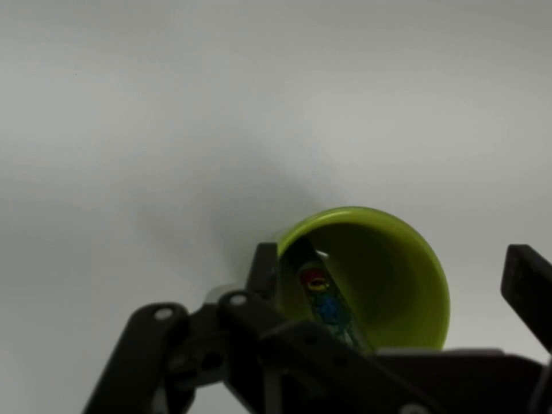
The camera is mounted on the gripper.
> How far would I have to move to get from the spot at pixel (126, 334) to the spot at pixel (69, 314) in a straight line in cm? Leave out the unit.
17.9
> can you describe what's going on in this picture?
a round yellow-green container sits on a plain, pale surface, with a slim, colorful item leaning inside it. black gripper parts reach in from the bottom and right edges, and the lighting is fairly dim.
> Quick one: depth of the spot at pixel (69, 314) in cm? Leave out the unit.
25.8
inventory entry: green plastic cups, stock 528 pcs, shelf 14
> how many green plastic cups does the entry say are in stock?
528 pcs
> Quick check: how far is the spot at pixel (205, 209) from the spot at (331, 307) in cm? Leave out the unit.
11.1
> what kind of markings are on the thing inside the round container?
colorful print in red, yellow and blue
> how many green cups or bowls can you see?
there's just one.
